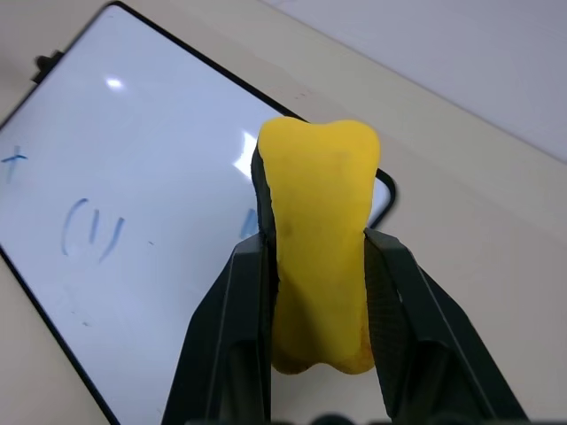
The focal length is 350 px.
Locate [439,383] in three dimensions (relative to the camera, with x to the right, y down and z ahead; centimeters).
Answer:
(3.0, 3.2, 6.4)

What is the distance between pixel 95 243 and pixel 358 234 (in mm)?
213

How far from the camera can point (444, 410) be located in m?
0.063

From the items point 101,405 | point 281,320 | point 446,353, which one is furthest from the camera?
point 101,405

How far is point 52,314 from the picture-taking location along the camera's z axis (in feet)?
0.787

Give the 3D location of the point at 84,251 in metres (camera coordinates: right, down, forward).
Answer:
(-0.137, 0.028, 0.244)

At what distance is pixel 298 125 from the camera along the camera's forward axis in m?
0.102

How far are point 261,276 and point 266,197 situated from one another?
0.029 metres

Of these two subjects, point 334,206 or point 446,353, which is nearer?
point 446,353

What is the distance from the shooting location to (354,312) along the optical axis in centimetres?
8.9

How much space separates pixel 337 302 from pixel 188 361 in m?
0.041

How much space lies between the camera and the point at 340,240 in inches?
3.55

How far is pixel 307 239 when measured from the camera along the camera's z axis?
90 mm

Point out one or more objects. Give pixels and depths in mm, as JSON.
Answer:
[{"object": "eraser", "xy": [320, 239], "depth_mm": 90}]

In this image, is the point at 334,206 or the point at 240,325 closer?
the point at 240,325

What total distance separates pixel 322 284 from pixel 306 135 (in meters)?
0.043

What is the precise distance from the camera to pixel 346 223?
3.62 inches

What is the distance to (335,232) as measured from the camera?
0.091 metres
